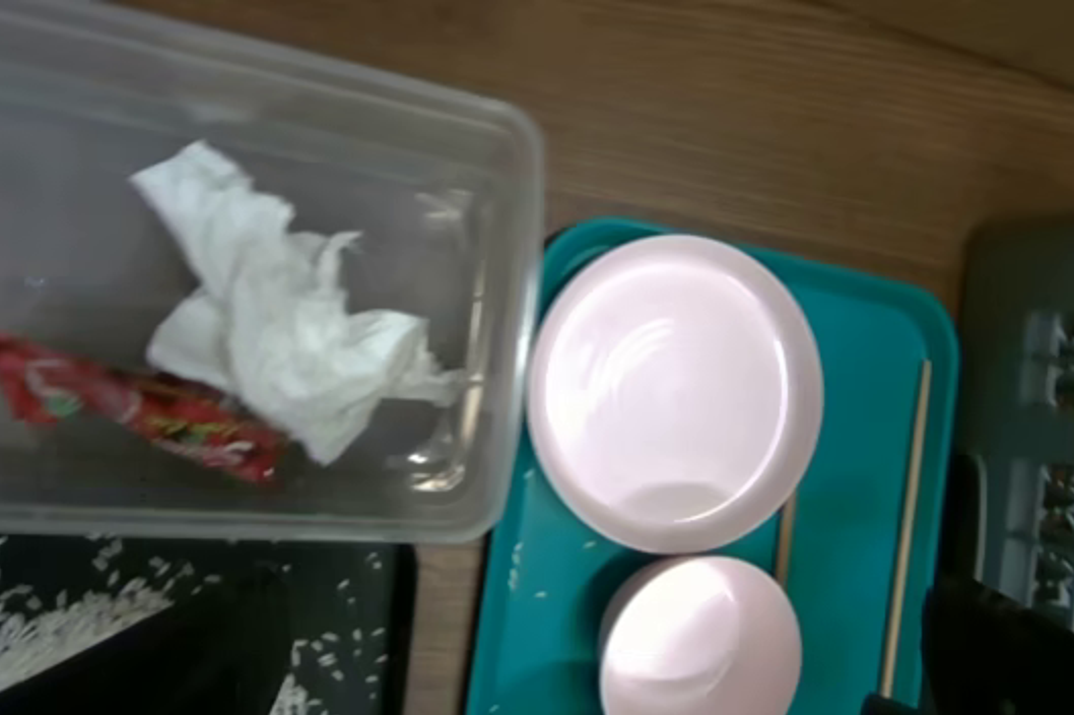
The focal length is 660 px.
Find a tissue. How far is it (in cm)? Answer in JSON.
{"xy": [264, 338], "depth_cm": 29.5}
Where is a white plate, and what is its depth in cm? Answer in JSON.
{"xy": [675, 376], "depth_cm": 40.4}
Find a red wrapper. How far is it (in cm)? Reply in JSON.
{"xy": [55, 384], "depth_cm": 29.1}
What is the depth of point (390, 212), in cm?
35.9
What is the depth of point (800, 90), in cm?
44.1
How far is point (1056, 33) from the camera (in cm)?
49.4
